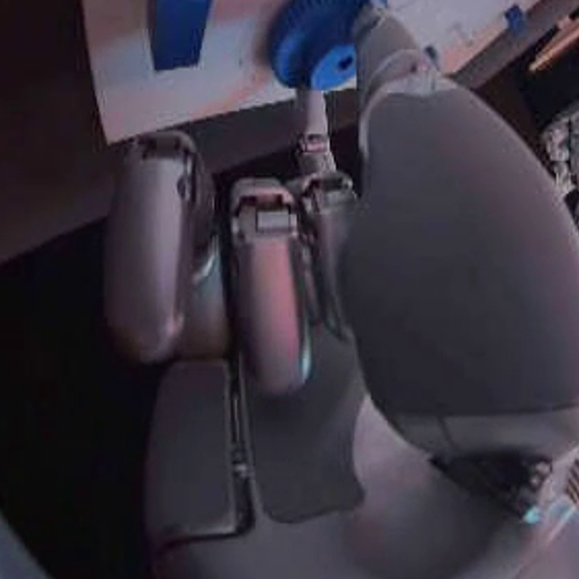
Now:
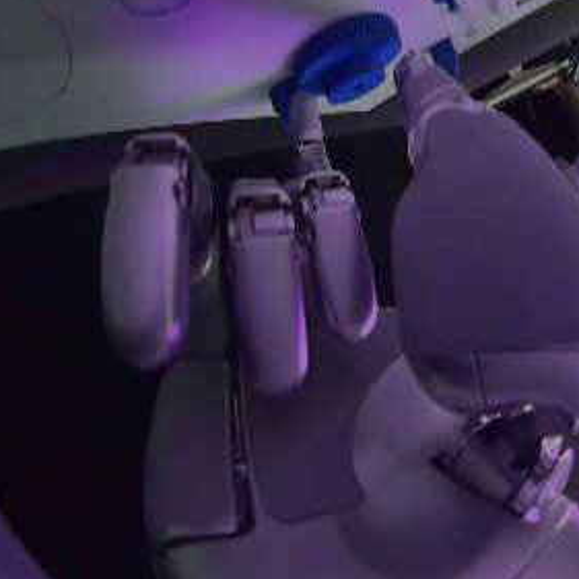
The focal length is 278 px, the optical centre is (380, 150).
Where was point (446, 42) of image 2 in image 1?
[515, 7]
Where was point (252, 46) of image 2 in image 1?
[422, 25]
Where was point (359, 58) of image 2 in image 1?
moved
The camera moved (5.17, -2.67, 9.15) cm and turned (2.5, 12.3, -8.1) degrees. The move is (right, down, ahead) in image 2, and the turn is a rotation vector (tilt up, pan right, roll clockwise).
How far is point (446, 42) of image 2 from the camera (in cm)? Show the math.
Same point in image 1: (515, 7)
Lens distortion: too large to triangulate
Depth by eye ≈ 20.4 cm
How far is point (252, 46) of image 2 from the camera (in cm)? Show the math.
Same point in image 1: (422, 25)
Lens distortion: too large to triangulate
Depth by eye ≈ 10.7 cm
